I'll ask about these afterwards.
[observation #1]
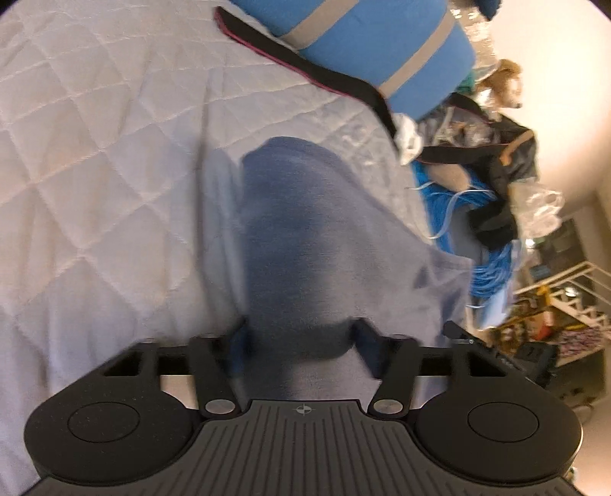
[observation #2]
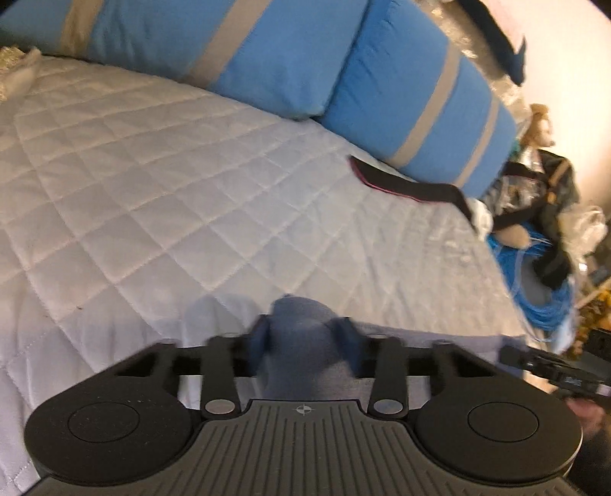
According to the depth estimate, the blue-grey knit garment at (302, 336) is 0.139m from the camera.
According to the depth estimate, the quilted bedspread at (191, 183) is 0.231m from the camera.
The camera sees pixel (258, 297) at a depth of 0.197m.
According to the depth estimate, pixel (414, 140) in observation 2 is 0.512m from the camera.
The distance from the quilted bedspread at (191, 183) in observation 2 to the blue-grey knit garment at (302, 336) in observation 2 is 0.170m.
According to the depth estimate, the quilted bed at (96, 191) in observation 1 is 0.105m from the camera.
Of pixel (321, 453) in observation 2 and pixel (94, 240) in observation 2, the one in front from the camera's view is pixel (321, 453) in observation 2.
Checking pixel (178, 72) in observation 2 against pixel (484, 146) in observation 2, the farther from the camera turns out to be pixel (484, 146) in observation 2.
